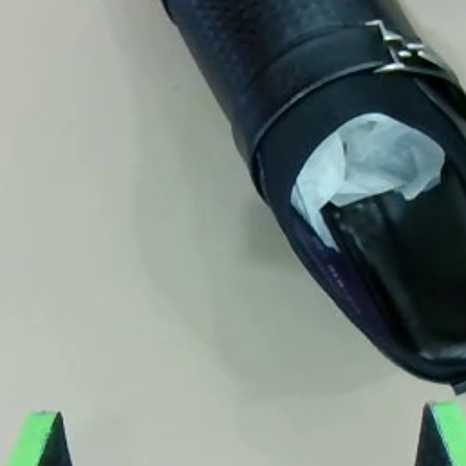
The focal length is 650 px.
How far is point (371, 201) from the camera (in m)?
0.235
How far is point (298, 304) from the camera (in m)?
0.318
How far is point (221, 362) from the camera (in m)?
0.332
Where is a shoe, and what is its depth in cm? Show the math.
Pixel: (329, 139)
Endpoints: (239, 150), (433, 52)
Apparent span = sqrt((433 - 239)**2 + (150 - 52)**2) = 217 px
Real span ~ 7.7 cm
Depth = focal length * real span / apparent span = 650 * 7.7 / 217 = 23.1 cm
